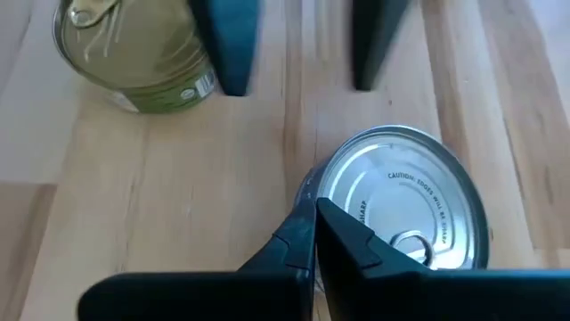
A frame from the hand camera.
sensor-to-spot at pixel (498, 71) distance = 20 centimeters.
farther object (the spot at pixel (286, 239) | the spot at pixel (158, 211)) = The spot at pixel (158, 211).
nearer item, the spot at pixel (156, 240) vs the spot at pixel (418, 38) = The spot at pixel (156, 240).
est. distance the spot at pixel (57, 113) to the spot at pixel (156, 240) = 10 centimeters.
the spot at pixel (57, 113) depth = 17 centimeters.
